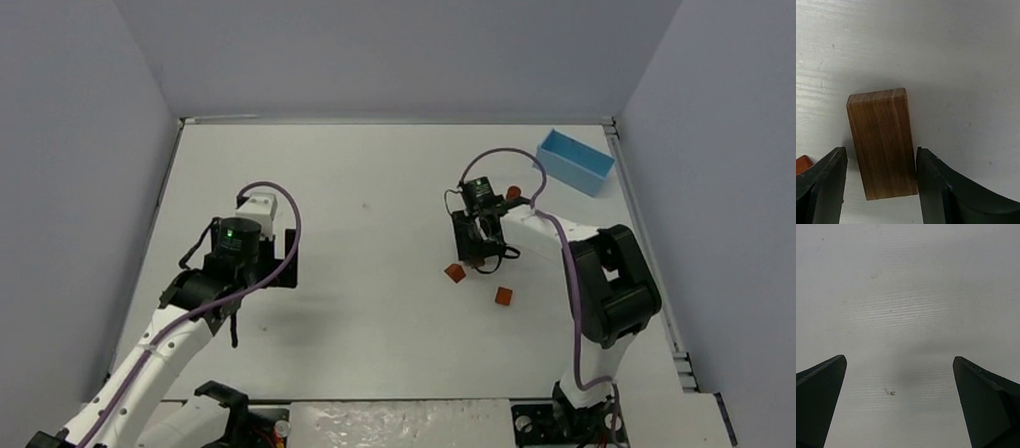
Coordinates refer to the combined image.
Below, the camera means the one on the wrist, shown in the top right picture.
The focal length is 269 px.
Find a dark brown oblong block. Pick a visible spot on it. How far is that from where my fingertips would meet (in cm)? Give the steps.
Where the fingertips would meet: at (880, 153), depth ≈ 14.9 cm
Dark brown oblong block: at (879, 127), depth ≈ 13.1 cm
Forward = object depth − fingertip depth = 13.1 − 14.9 = -1.8 cm
Right of the fingertips ≈ 0.0 cm
Down from the fingertips ≈ -1.5 cm
Straight-line distance = √(forward² + right² + down²) = √((-1.8)² + 0.0² + (-1.5)²) = 2.3 cm
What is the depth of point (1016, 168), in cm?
15.8
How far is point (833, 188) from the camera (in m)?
0.11
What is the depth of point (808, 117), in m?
0.14
